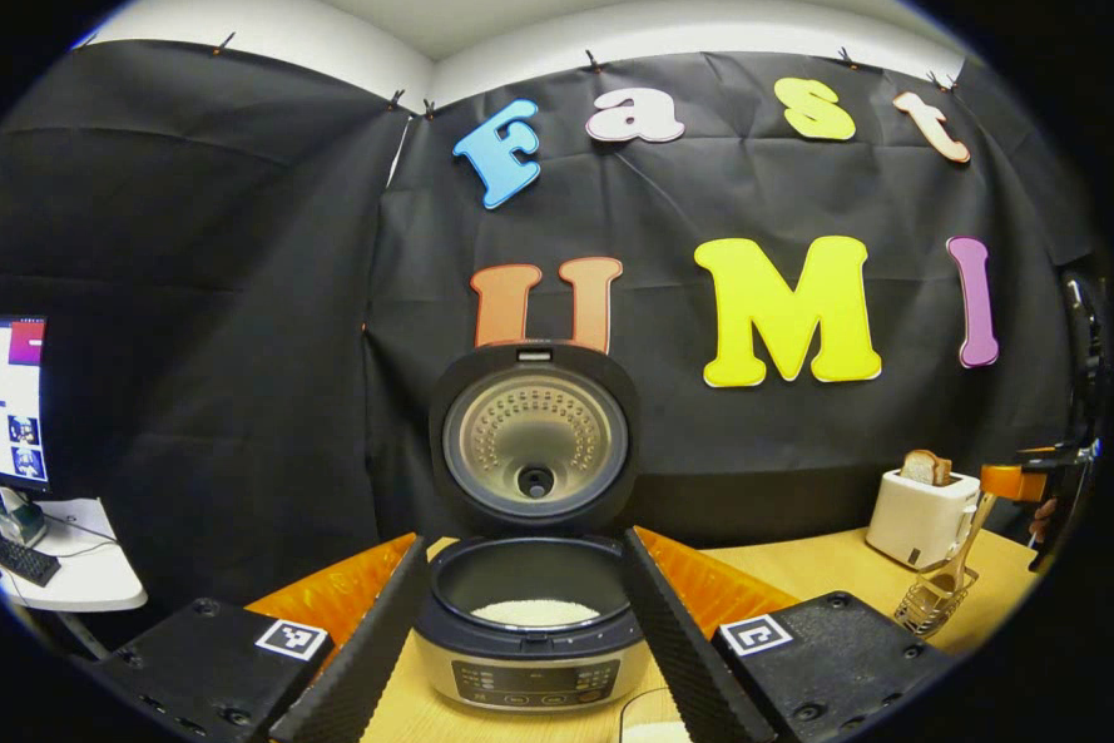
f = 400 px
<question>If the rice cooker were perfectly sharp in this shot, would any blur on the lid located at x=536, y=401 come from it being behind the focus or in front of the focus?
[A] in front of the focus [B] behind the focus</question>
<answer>B</answer>
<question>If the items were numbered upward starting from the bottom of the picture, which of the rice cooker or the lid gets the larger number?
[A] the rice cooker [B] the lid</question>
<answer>B</answer>
